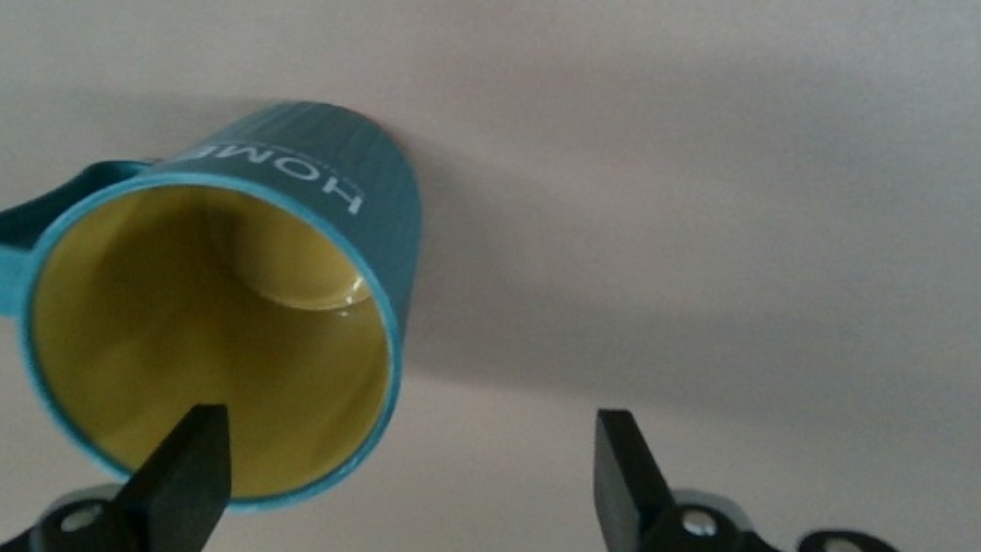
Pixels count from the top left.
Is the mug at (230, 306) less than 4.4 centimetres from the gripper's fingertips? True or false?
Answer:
false
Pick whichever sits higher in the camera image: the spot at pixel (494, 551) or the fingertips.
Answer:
the fingertips
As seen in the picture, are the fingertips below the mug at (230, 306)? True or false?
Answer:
true
